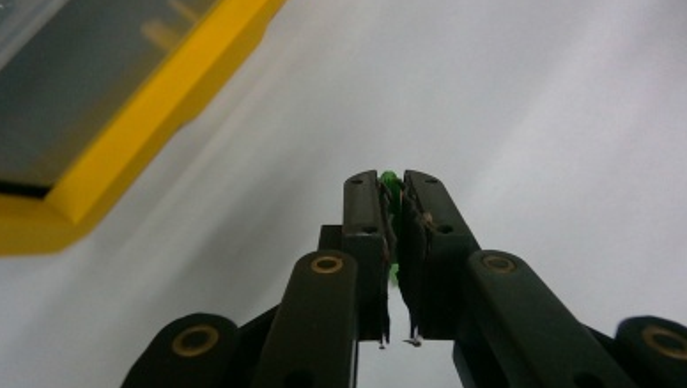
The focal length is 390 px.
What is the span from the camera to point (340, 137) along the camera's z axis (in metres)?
0.183

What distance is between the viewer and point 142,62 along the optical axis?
14.6 cm

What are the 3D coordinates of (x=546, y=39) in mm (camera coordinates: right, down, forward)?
(106, -80, 196)

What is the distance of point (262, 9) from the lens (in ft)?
0.551

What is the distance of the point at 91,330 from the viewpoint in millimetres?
167

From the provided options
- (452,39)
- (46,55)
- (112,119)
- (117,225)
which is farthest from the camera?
(452,39)

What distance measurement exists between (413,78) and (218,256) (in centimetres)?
12.5

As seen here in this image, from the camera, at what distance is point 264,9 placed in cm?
16.9

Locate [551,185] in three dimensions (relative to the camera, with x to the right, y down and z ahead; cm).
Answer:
(10.3, -0.4, 18.8)

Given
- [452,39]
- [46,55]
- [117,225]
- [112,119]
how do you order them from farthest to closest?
[452,39] > [117,225] > [112,119] > [46,55]

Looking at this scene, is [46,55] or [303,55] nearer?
[46,55]

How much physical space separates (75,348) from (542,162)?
0.229 m

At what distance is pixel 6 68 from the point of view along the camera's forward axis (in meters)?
0.103

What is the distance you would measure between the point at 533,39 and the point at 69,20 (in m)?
0.199

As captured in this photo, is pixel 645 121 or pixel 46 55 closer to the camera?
pixel 46 55

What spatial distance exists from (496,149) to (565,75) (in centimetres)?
5.6

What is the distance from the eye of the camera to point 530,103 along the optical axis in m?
0.192

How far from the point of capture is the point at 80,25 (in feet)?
0.373

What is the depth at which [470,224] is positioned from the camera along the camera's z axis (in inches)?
7.20

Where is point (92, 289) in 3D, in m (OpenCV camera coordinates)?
(-0.108, 0.041, 0.168)

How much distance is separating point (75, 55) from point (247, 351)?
0.111 m

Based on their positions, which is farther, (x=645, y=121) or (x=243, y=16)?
(x=645, y=121)

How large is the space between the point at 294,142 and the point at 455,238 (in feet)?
0.385
